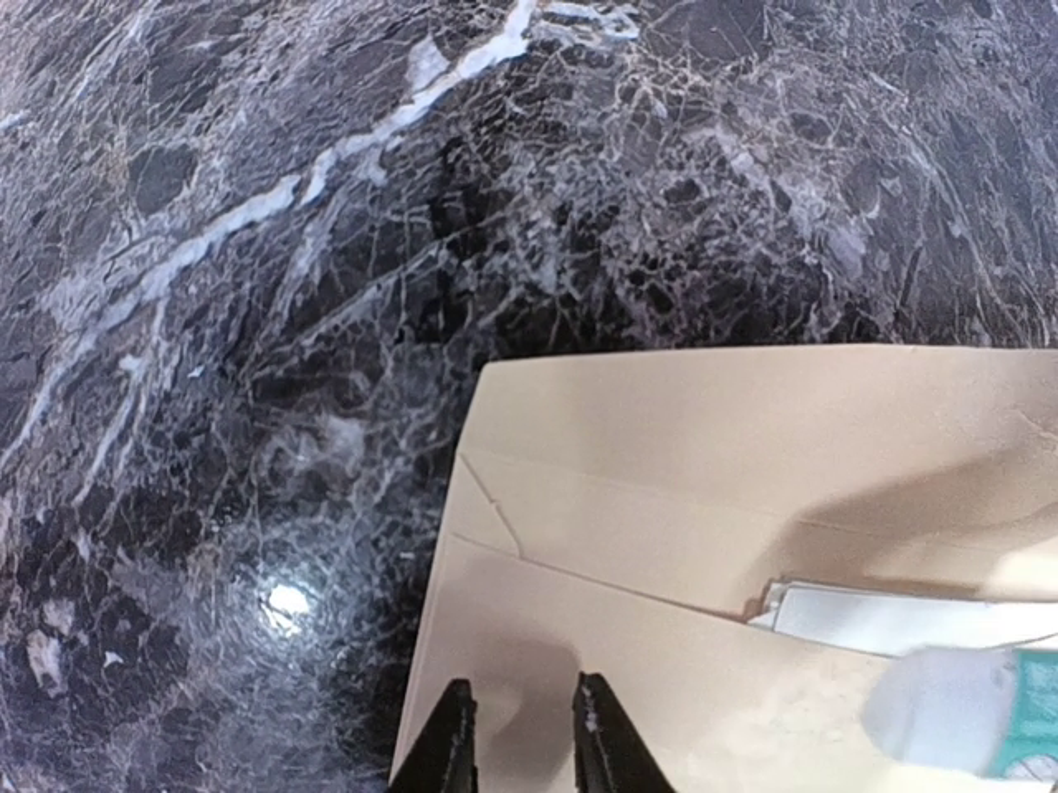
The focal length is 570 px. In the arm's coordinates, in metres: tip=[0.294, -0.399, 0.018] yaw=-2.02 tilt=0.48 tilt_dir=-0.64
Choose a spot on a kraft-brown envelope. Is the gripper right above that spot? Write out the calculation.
Kraft-brown envelope: pixel (633, 494)
Spot straight below the gripper: (526, 690)
Error right in the image: about 0.020 m
Error up in the image: about 0.036 m
Image right, in the arm's axes = (cos(yaw), sin(yaw)) = (cos(-2.02), sin(-2.02)) = (-0.434, -0.901)
Image up, in the arm's axes = (-sin(yaw), cos(yaw)) = (0.901, -0.434)
Move = error right * image right + error up * image up = 0.020 * (-0.434, -0.901) + 0.036 * (0.901, -0.434) = (0.024, -0.034) m
New position = tip + move = (0.294, -0.399) + (0.024, -0.034) = (0.318, -0.433) m
Length of the move = sqrt(0.024^2 + (-0.034)^2) = 0.042 m
Lined up (within 0.02 m)? 0.042 >= 0.02, so no
